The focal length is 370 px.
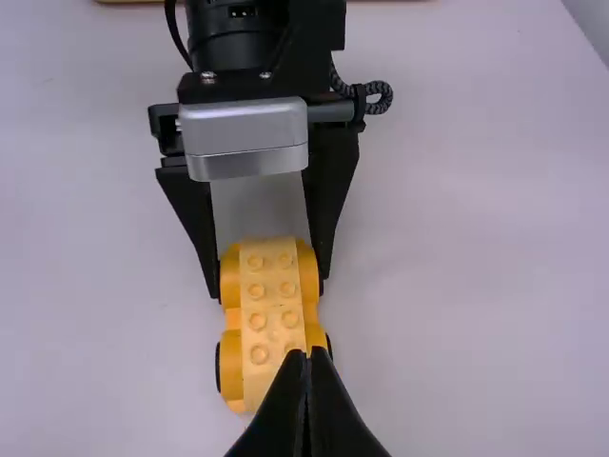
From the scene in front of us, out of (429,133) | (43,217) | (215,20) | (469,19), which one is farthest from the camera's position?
(469,19)

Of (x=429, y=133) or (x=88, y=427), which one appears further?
(x=429, y=133)

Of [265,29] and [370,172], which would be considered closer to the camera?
[265,29]

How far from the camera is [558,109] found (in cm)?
31.9

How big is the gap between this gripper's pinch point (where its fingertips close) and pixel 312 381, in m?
0.02

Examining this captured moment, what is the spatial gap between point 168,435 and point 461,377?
6.53 inches

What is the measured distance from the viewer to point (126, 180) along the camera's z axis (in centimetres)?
26.8

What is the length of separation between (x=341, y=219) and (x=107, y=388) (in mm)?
174

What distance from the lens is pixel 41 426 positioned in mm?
196

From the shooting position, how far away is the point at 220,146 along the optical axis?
0.393 feet

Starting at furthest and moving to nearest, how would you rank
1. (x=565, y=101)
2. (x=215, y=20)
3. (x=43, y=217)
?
(x=565, y=101)
(x=43, y=217)
(x=215, y=20)

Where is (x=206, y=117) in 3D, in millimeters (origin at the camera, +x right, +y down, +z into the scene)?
(-31, -36, 116)

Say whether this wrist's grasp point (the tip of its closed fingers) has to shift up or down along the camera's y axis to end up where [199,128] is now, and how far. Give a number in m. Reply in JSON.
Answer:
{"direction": "up", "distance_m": 0.068}

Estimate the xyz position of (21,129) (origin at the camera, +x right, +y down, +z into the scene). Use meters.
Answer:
(-0.220, -0.080, 0.286)

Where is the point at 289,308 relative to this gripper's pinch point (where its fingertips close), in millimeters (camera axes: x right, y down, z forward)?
(-9, 4, 95)

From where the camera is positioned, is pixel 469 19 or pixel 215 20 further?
pixel 469 19

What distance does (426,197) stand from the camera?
0.27m

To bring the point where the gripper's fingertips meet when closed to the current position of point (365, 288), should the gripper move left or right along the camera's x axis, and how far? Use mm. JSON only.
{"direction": "right", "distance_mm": 38}

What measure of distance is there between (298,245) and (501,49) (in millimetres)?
299

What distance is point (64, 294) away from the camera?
0.23 m

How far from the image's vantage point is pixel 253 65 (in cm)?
15.3

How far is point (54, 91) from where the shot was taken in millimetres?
306

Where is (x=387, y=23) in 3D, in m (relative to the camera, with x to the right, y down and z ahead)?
(0.081, -0.206, 0.364)

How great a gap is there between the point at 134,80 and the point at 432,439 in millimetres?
342

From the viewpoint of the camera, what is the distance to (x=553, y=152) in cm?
29.6

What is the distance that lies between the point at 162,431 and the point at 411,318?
6.09 inches

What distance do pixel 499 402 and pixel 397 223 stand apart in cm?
12.3
